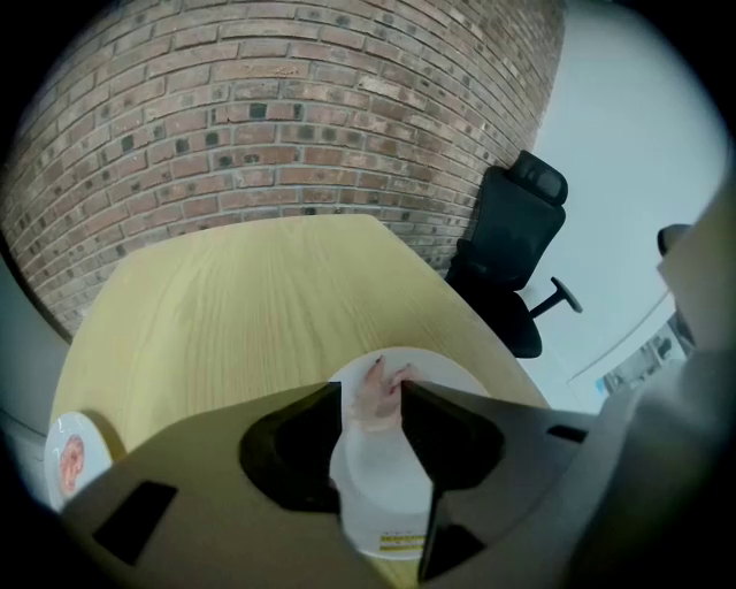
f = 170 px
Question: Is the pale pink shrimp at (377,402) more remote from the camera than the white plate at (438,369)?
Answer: no

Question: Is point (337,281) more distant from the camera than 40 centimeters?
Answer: no

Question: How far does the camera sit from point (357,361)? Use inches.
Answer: 5.2

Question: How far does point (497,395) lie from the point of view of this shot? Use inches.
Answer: 5.3

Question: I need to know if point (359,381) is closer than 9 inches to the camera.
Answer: yes

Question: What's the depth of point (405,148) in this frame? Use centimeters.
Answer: 47.4

